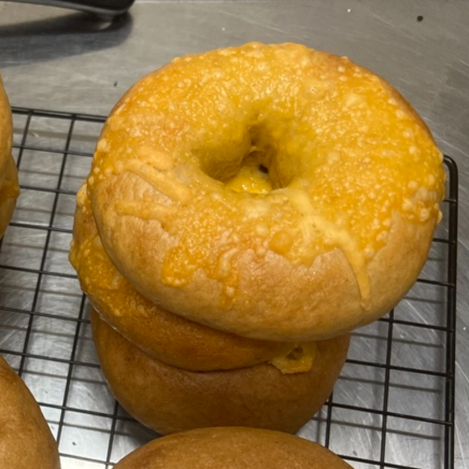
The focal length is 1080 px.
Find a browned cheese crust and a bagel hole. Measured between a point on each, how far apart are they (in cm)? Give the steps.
Browned cheese crust: pixel (275, 219), depth: about 34.7 cm
Bagel hole: pixel (244, 162), depth: about 39.9 cm
Gap in the image plane: about 2.4 cm
Depth gap = 39.9 - 34.7 = 5.2 cm
Total distance = sqrt(gap in the image plane^2 + depth gap^2) = sqrt(2.4^2 + 5.2^2) = 5.7 cm
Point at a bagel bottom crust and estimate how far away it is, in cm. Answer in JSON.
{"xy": [214, 388], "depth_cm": 40.9}
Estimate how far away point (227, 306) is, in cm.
34.8
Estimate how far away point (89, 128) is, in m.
0.507
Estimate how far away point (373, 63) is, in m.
0.529
